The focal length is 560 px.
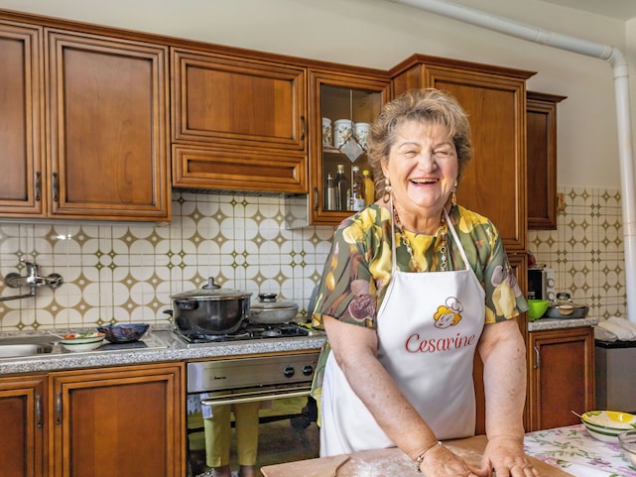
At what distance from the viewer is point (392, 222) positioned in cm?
139

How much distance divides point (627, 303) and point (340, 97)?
2.34m

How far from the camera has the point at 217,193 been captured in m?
2.83

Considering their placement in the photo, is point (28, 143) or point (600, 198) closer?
point (28, 143)

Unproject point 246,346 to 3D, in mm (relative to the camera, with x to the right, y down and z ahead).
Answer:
(-290, 440, 2260)

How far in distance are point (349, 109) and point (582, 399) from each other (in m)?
2.05

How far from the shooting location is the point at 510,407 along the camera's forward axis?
1.20 m

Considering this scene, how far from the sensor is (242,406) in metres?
2.25

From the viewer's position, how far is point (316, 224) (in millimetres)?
2732

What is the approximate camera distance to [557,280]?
371 cm

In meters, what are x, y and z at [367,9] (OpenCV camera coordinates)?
(0.29, -1.33, 3.24)

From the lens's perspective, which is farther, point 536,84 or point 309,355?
point 536,84

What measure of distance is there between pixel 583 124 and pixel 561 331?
1665mm

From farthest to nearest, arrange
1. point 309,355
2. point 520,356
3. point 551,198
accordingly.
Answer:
point 551,198 → point 309,355 → point 520,356

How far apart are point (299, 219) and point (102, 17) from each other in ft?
4.40

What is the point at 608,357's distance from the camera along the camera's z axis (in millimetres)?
3064

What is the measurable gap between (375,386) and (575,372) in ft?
7.55

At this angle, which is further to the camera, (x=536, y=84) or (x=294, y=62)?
(x=536, y=84)

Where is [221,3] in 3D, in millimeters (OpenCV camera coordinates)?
(-496, -1214, 2908)

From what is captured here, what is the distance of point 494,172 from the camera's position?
113 inches

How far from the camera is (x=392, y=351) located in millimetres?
1360

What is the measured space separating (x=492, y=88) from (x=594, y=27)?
1648mm

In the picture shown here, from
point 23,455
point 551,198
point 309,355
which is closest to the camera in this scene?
point 23,455
